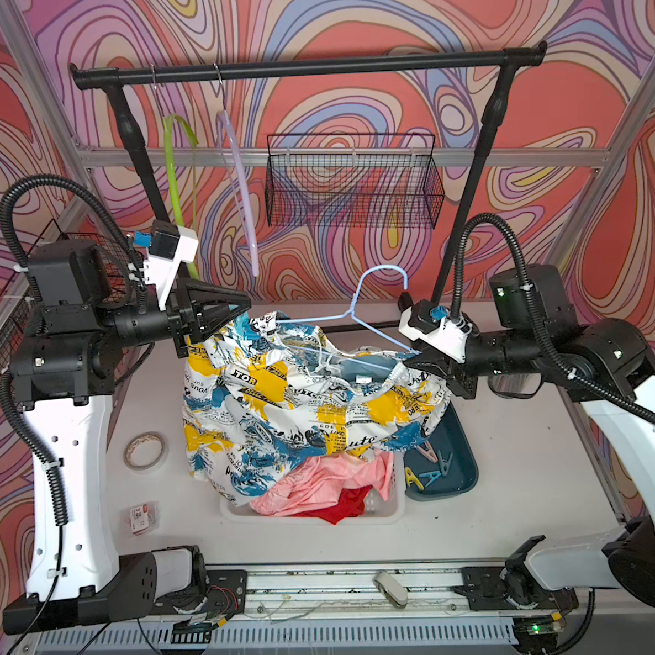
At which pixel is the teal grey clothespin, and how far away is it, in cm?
(444, 464), 89.0 cm
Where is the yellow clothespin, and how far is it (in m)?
(410, 477), 0.871 m
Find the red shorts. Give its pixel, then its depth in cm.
(352, 502), 77.4 cm
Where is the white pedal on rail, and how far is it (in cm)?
(396, 593), 71.8 cm
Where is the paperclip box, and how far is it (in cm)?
(143, 516), 81.4 cm
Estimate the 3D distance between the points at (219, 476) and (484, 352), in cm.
50.8
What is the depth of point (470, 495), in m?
0.840
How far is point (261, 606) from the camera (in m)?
0.731
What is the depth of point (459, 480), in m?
0.873
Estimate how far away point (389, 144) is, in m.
0.920
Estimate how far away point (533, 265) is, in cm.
45.2
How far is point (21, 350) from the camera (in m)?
0.382
